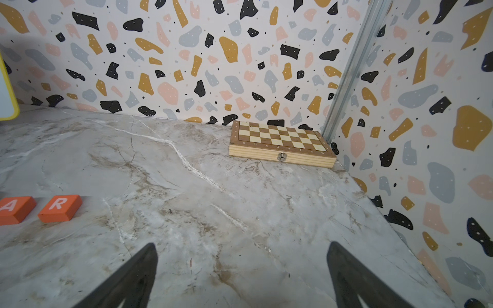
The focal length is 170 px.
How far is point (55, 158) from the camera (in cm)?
31.1
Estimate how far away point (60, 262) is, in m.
0.187
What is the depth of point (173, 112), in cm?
52.9
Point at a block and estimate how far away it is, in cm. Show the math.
Pixel: (62, 207)
Endpoints: (59, 195), (61, 221)
Size in pixels = √((61 − 59)² + (221 − 195)²) = 26 px
True size ≈ 3.4 cm
Distance = focal length × true size ÷ size in pixels = 170 × 3.4 ÷ 26 = 22.2 cm
